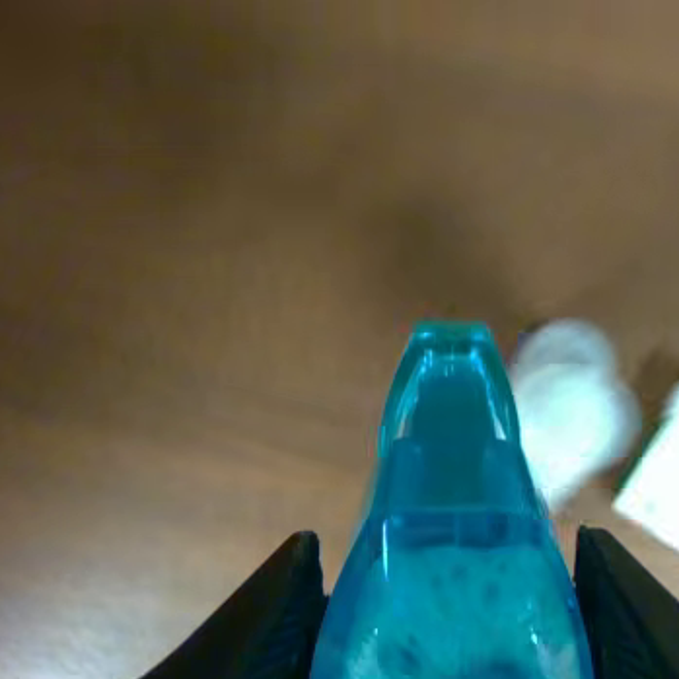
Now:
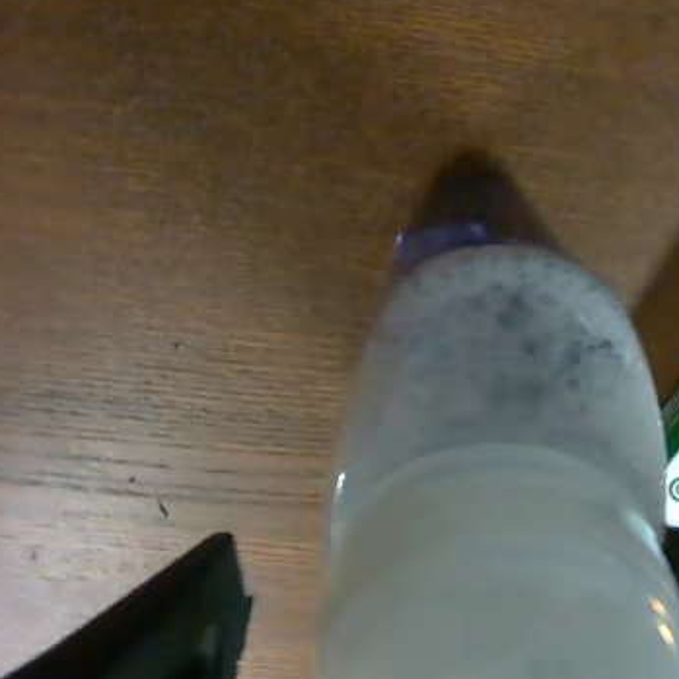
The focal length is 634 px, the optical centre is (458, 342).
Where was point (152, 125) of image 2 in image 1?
[422, 286]
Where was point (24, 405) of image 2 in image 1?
[323, 411]
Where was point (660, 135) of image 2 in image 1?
[639, 312]
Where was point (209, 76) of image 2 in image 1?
[451, 270]
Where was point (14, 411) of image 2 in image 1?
[317, 413]
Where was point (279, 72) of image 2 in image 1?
[480, 271]
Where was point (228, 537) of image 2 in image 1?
on the gripper
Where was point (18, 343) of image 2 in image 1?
[331, 378]
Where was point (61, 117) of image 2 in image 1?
[384, 279]
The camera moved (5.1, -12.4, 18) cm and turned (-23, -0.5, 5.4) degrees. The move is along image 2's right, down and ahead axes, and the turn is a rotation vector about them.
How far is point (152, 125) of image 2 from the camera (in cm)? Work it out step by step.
In image 1: (422, 286)
Lens distortion: small
Corrected for the turn = (422, 286) rotated by (23, 0.5, -5.4) degrees = (404, 9)
Parallax in x = 404 - 152 = 252 px
Pixels from centre = 404 - 458 = -54 px
Depth = (focal length × move right - pixels from centre × move ahead) / parallax = (634 × 5.1 - (-54) × 18) / 252 = (3233.4 - (-972)) / 252 = 4205.4 / 252 = 16.7 cm
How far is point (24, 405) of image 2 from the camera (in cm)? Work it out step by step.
In image 1: (323, 411)
Lens distortion: small
Corrected for the turn = (323, 411) rotated by (23, 0.5, -5.4) degrees = (319, 164)
Parallax in x = 319 - 24 = 295 px
Pixels from centre = 319 - 458 = -139 px
Depth = (focal length × move right - pixels from centre × move ahead) / parallax = (634 × 5.1 - (-139) × 18) / 295 = (3233.4 - (-2502)) / 295 = 5735.4 / 295 = 19.4 cm
